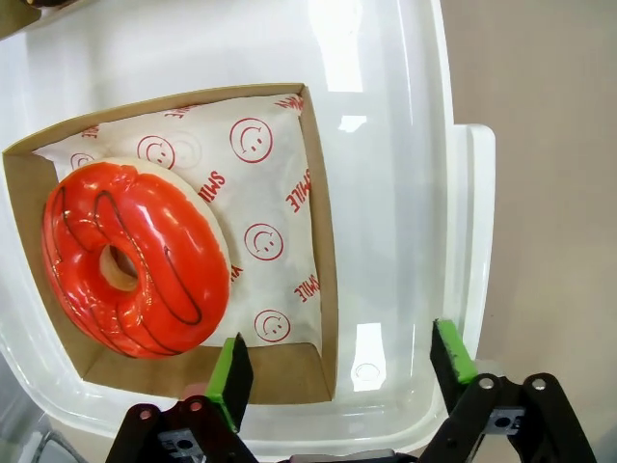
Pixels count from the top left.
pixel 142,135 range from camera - 0.13 m.
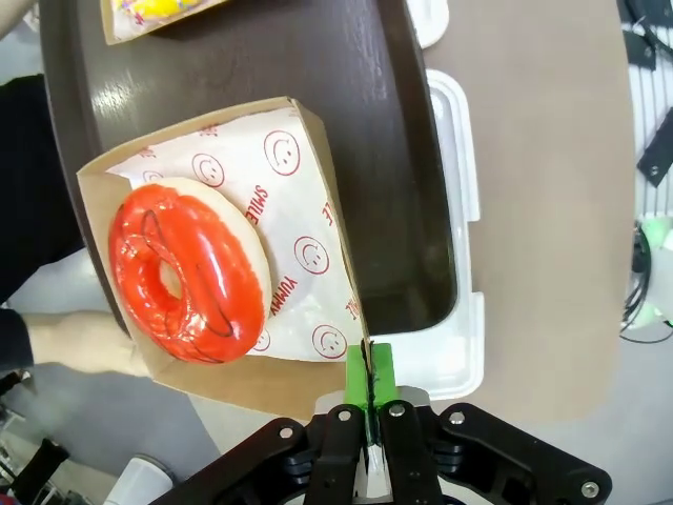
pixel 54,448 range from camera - 2.90 m.
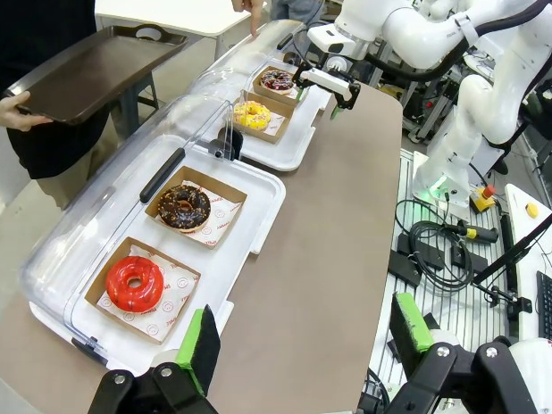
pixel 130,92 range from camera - 1.53 m.
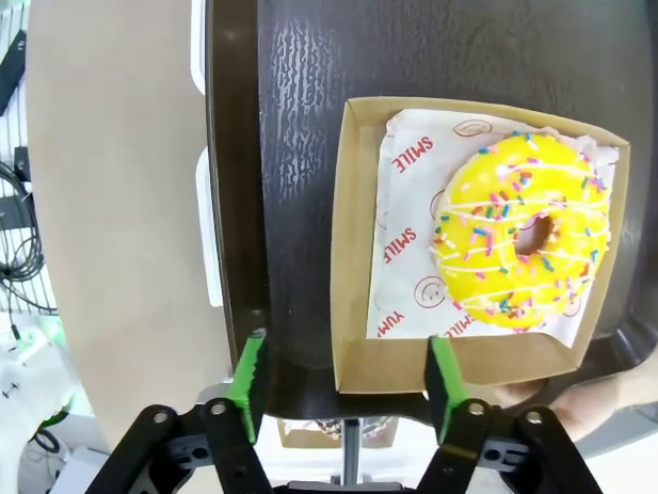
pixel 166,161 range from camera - 0.38 m.
